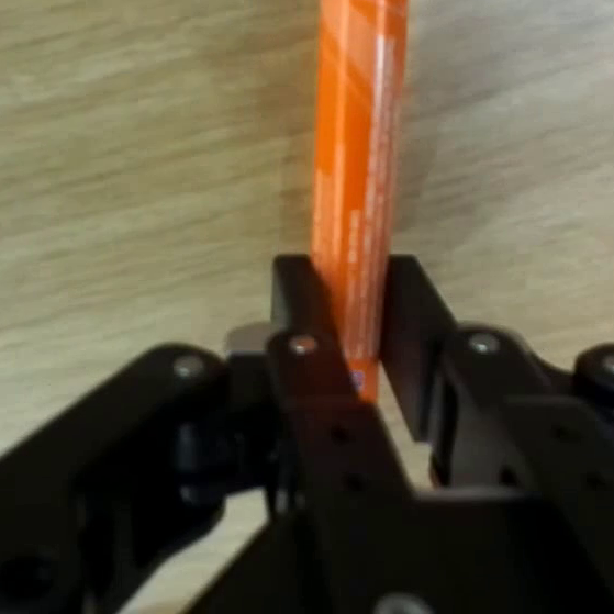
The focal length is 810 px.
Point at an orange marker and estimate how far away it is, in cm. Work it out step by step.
Location: (359, 109)
Opposite edges: (314, 167), (394, 170)
Span in pixels = √((394 - 314)² + (170 - 167)²) = 80 px
Actual span ≈ 1.5 cm
Distance = focal length · actual span / span in pixels = 810 · 1.5 / 80 = 15.2 cm
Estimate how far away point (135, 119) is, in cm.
17.2
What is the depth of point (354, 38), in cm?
14.2
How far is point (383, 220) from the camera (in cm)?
15.4
